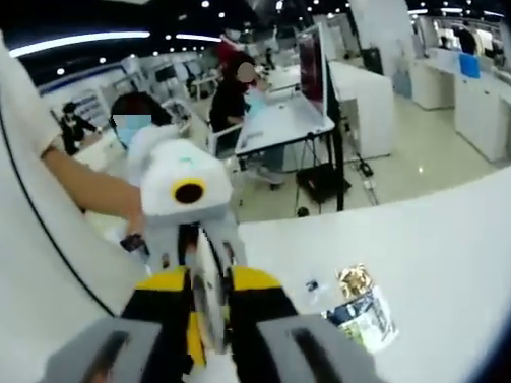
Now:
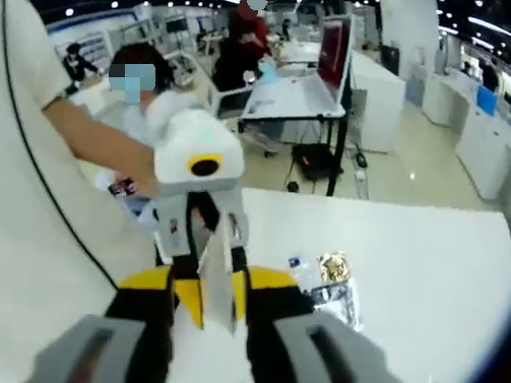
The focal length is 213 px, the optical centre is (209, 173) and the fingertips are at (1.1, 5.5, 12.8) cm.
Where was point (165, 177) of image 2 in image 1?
[151, 209]
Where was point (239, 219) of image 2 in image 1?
[234, 247]
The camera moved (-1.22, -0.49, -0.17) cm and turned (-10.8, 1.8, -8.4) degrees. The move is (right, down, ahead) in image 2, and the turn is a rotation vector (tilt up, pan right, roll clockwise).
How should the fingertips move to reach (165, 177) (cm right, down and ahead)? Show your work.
Match in image 1: (151, 209)
Lens distortion: too large to triangulate
Depth by eye: about 18.9 cm
Right of the camera = (x - centre x) * depth / focal length = (165 - 209) * 18.9 / 213 = -3.9 cm
Down from the camera = (y - centre y) * depth / focal length = (177 - 173) * 18.9 / 213 = 0.4 cm
From the fingertips = (right, down, depth) - fingertips = (-3.9, 0.4, 18.9) - (1.1, 5.5, 12.8) = (-5.0, -5.1, 6.1) cm
Would closing now pinch that exact spot? no
